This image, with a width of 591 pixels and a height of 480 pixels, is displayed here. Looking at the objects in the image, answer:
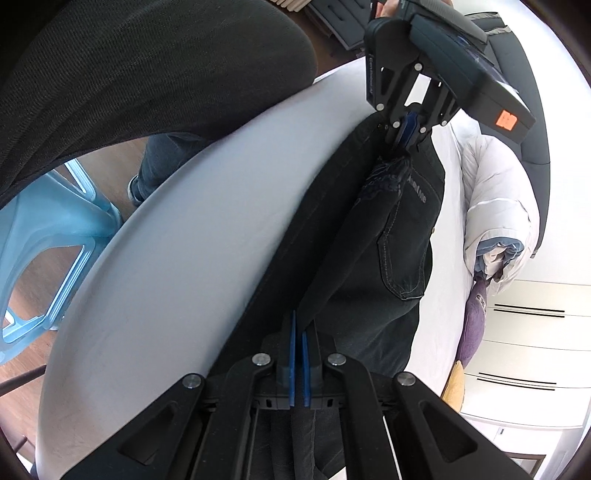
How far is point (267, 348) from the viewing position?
88 millimetres

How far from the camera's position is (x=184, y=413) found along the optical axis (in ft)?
0.156

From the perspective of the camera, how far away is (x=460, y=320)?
73.7 cm

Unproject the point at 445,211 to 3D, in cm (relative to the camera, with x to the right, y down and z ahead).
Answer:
(42.5, -11.7, 53.6)

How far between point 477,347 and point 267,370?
3.932 ft

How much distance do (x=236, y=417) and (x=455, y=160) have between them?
94.5cm

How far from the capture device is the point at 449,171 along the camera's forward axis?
58.7cm

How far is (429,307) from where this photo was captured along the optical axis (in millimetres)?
482

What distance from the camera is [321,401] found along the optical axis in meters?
0.063

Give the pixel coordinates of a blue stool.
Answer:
(41, 236)

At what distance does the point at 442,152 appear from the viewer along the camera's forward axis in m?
0.555

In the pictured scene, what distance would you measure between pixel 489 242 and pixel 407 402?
769 mm

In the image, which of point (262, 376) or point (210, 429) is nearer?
point (210, 429)

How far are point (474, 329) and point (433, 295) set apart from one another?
60.9 centimetres

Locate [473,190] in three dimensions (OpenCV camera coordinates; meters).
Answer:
(0.673, -0.234, 0.640)

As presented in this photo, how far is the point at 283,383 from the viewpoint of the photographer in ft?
0.223

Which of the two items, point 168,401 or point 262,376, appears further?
point 262,376
